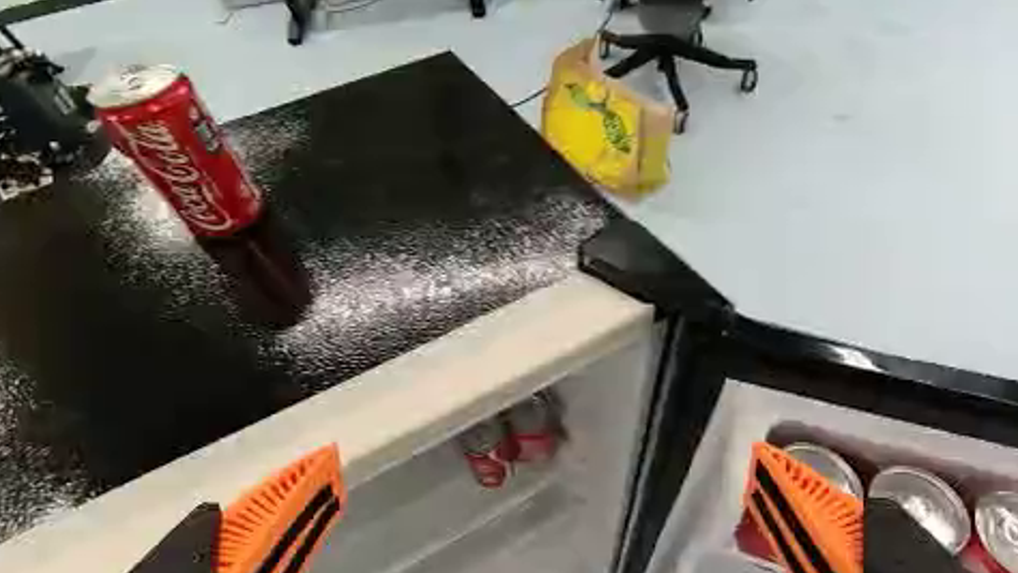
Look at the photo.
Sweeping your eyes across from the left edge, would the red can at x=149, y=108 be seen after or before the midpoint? before
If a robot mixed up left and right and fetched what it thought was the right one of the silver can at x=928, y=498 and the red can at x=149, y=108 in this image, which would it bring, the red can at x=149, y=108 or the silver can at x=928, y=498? the red can
